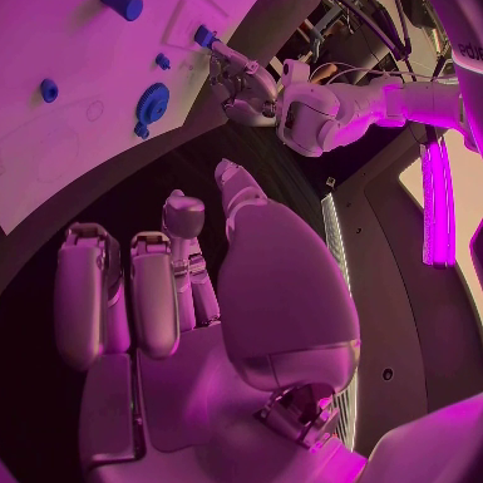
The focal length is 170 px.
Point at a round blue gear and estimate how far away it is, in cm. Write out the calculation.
Location: (152, 104)
Opposite edges: (143, 124), (163, 84)
Size in the image = sqrt((163 - 143)^2 + (124 - 84)^2) = 45 px
True size: about 5.7 cm
Distance = focal length * true size / size in the image = 170 * 5.7 / 45 = 21.5 cm
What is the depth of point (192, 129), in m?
0.484
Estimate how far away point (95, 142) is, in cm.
18.0
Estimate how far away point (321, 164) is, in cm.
239.7
